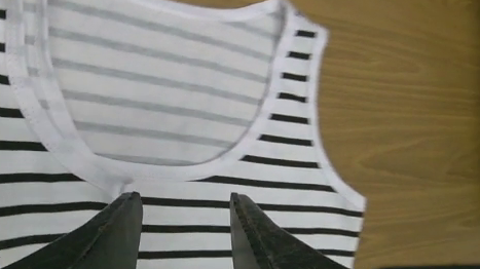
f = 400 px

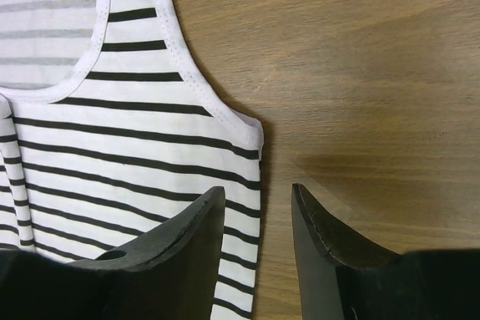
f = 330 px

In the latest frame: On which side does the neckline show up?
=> left
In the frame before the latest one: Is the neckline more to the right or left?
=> left
